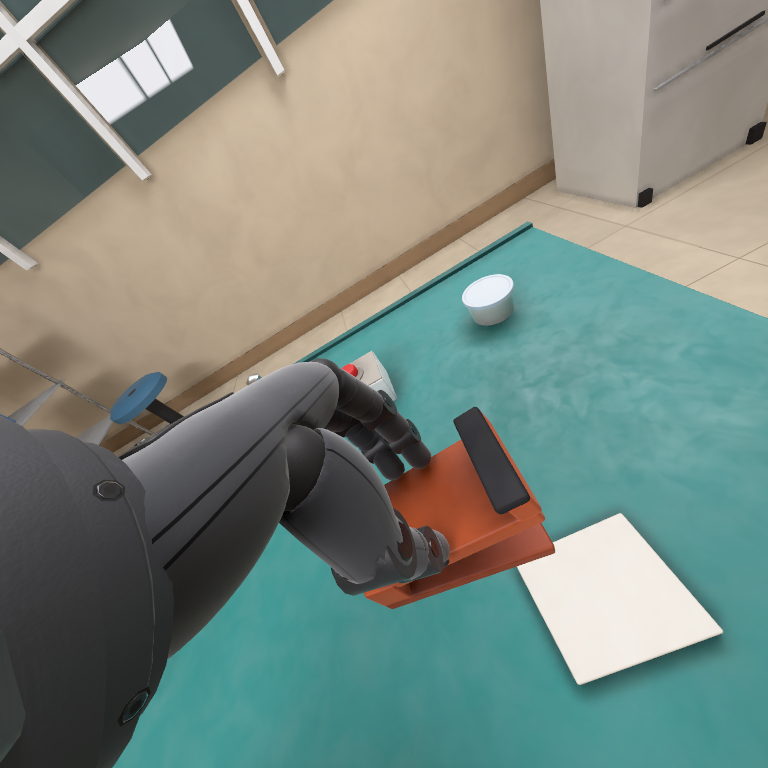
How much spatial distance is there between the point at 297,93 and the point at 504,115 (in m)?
1.428

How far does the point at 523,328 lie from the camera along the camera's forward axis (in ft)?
1.795

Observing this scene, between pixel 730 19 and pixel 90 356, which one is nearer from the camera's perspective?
pixel 730 19

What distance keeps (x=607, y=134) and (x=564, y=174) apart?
46.9cm

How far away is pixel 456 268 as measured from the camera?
0.762m

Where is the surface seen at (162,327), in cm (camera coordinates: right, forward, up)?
(-185.0, 255.3, 47.2)

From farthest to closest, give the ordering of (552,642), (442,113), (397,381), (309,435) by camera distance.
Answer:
(442,113), (397,381), (552,642), (309,435)

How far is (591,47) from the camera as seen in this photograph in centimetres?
157.5

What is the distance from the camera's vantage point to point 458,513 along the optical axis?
162mm

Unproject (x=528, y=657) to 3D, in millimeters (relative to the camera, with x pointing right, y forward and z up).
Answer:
(135, 286, -256)

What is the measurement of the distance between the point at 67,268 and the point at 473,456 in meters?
3.152

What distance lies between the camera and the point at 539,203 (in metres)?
2.366

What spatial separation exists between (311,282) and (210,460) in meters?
2.747

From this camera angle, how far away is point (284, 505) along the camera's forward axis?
7.4 centimetres

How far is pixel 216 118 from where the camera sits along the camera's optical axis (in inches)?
73.29

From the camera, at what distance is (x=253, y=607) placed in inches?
17.68

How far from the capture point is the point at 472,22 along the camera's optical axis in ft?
6.081

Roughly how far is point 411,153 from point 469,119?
45.4 centimetres

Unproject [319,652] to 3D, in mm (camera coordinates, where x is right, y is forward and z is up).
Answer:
(-78, 371, -326)

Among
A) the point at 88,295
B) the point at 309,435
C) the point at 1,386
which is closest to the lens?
the point at 309,435

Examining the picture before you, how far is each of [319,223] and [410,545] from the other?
8.602ft

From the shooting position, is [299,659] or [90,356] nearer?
[299,659]

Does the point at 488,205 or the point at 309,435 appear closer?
the point at 309,435
